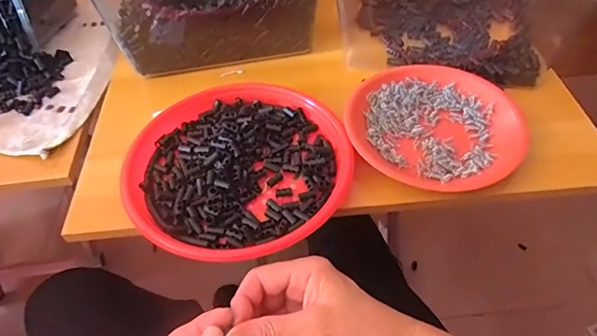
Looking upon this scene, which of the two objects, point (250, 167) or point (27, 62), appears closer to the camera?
point (250, 167)

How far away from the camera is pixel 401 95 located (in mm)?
530

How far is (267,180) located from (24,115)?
0.331 metres

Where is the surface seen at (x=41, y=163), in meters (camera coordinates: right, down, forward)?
(-0.299, -0.005, 0.503)

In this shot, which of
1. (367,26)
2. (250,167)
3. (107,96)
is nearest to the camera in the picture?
(250,167)

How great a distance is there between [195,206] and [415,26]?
40.8 centimetres

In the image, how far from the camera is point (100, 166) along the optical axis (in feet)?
1.654

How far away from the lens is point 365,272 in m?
0.608

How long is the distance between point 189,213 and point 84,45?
0.363 meters

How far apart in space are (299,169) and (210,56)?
0.227 meters

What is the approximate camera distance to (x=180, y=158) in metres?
0.484

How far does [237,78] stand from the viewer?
0.594m

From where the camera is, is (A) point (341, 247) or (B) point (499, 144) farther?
(A) point (341, 247)

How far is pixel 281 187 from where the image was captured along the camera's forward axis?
0.467 metres

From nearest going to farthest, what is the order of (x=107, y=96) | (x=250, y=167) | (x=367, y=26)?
(x=250, y=167)
(x=107, y=96)
(x=367, y=26)

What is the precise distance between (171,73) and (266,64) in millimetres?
130

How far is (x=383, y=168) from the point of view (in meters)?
0.446

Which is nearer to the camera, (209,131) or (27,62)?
(209,131)

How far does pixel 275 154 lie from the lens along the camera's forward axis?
0.483 metres

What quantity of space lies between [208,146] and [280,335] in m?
0.259

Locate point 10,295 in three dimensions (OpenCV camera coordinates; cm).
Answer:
(-62.3, 27.7, 93.6)

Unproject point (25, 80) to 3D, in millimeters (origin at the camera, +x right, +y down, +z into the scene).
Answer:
(-361, -115, 571)

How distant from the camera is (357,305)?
0.953 feet
